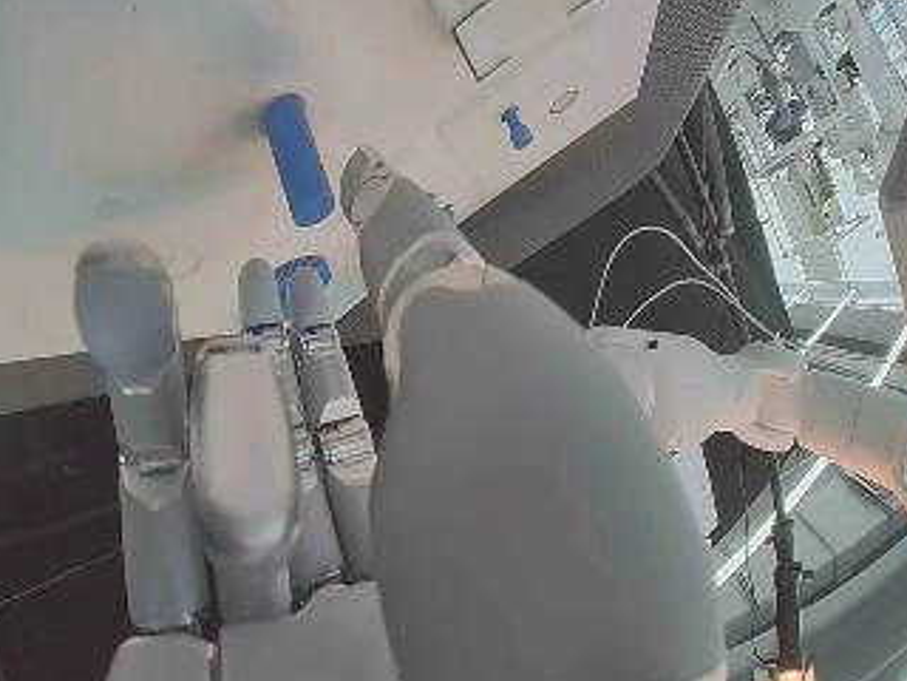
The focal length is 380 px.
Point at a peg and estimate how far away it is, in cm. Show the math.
Pixel: (293, 157)
Opposite edges: (277, 97), (317, 221)
Apparent size = √((317 − 277)² + (221 − 97)²) = 130 px
Real size ≈ 4.5 cm
Distance from the camera = focal length × real size ÷ apparent size = 380 × 4.5 ÷ 130 = 13.2 cm
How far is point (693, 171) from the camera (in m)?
0.65
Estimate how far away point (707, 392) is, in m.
0.35
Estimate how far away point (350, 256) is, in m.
0.32
